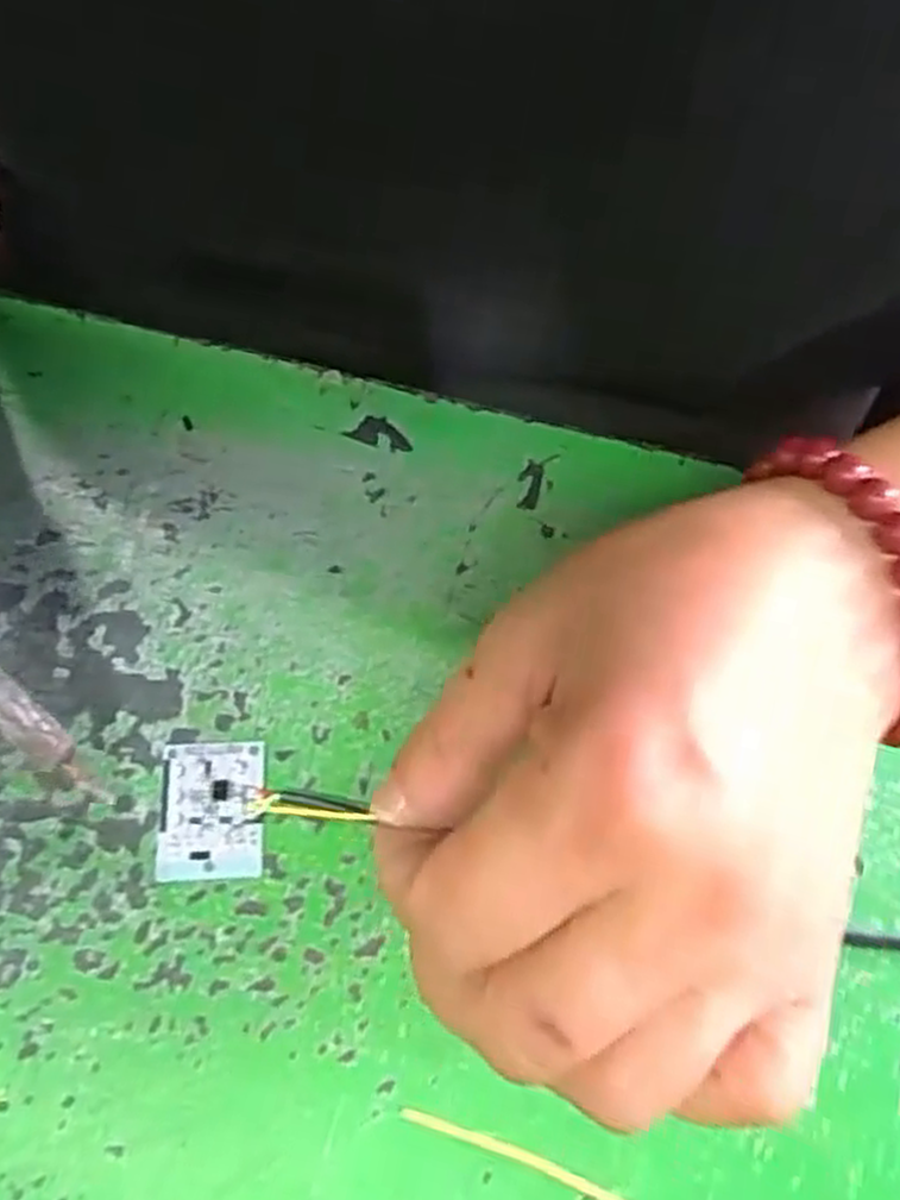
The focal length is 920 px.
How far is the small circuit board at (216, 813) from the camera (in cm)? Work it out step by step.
Endpoints: (211, 743), (211, 882)
Actual span: about 3.4 cm
Span in the image = 882 - 743 = 139 px
Distance = focal length * actual span / span in the image = 920 * 3.4 / 139 = 22.5 cm
